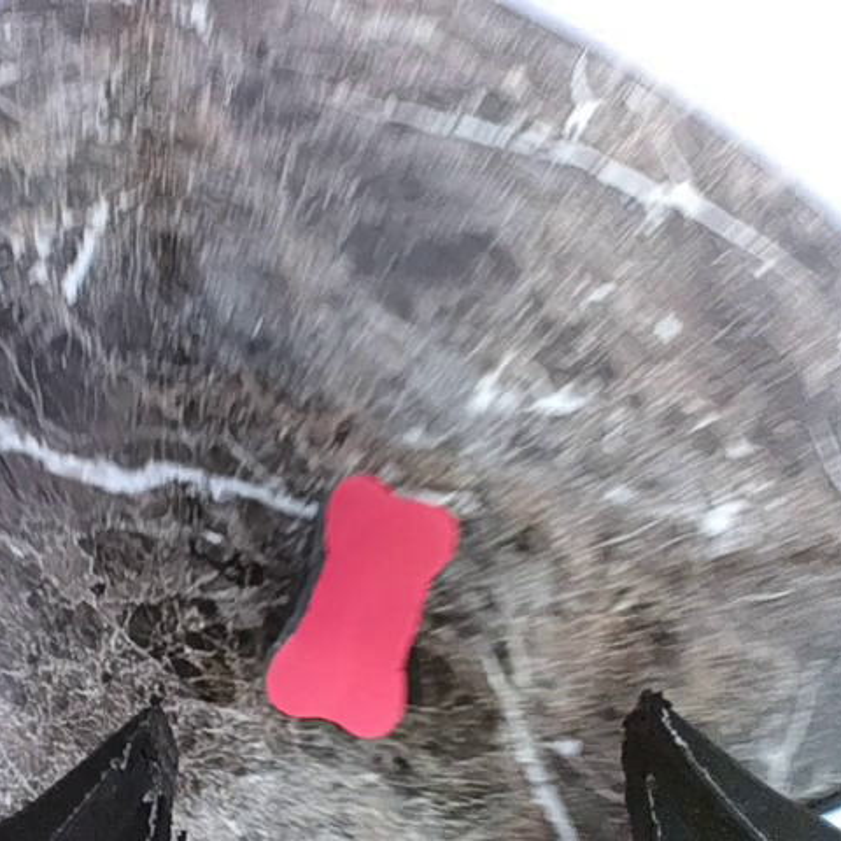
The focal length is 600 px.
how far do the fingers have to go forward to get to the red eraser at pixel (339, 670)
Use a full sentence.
The along-axis distance from the fingertips to the red eraser at pixel (339, 670) works out to 52 mm.
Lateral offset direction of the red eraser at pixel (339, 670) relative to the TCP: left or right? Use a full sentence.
To center on the red eraser at pixel (339, 670), the arm must translate left.
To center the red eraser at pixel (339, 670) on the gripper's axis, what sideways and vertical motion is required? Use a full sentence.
The alignment correction needed for the red eraser at pixel (339, 670) in the gripper frame is 16 mm left and 38 mm down.
